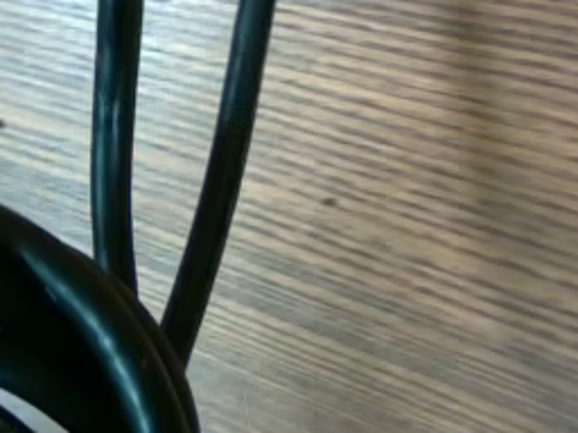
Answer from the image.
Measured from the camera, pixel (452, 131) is 150 mm away.
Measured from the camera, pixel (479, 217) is 152 mm away.
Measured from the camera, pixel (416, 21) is 147 mm away.
